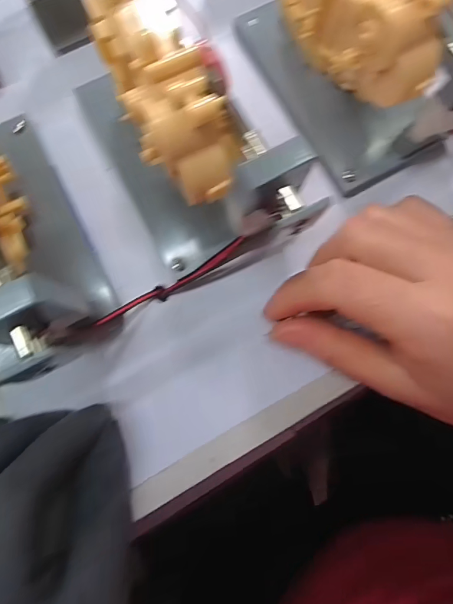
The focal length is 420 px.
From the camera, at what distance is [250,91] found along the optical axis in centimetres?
22.5

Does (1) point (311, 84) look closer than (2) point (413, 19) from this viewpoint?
No

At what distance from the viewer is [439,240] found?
179 millimetres

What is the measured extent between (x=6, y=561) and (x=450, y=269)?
0.663ft

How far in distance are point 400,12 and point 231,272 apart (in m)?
0.133

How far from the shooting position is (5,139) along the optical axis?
20.3 cm

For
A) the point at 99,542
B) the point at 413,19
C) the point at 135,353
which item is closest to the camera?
the point at 413,19

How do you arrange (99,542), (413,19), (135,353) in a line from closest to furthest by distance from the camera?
(413,19)
(99,542)
(135,353)

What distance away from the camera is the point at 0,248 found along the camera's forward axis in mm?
150

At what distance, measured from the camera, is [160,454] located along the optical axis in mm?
201

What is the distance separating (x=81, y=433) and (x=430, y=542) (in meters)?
0.307

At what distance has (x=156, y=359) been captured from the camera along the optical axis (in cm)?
20.8

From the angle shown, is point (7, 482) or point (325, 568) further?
point (325, 568)

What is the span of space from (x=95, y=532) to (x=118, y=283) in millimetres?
106

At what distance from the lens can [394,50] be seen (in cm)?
16.1

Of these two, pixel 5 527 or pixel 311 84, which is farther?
pixel 311 84

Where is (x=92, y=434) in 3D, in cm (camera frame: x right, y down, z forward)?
(-5.6, 5.3, 18.1)

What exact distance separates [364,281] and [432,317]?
0.028 metres

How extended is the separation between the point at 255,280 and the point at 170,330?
50 millimetres

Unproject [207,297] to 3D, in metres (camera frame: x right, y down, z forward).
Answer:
(-0.010, -0.004, 0.214)

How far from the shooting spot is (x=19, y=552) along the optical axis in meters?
0.165

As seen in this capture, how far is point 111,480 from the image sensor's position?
0.612 ft

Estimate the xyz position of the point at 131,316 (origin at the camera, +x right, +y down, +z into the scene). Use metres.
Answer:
(-0.047, 0.006, 0.209)
